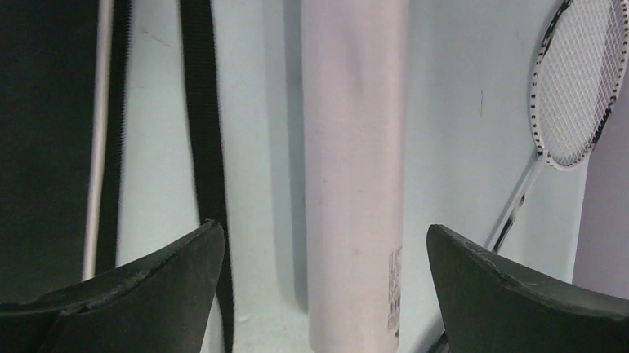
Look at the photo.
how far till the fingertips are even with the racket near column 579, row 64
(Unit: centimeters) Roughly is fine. 30 centimeters.
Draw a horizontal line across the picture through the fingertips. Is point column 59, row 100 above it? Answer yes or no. Yes.
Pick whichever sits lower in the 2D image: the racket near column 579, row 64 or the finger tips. In the 2D image, the finger tips appear lower than the racket near column 579, row 64.
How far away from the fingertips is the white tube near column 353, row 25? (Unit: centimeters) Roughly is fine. Around 11 centimeters to the white tube near column 353, row 25.
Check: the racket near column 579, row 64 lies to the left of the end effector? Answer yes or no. no
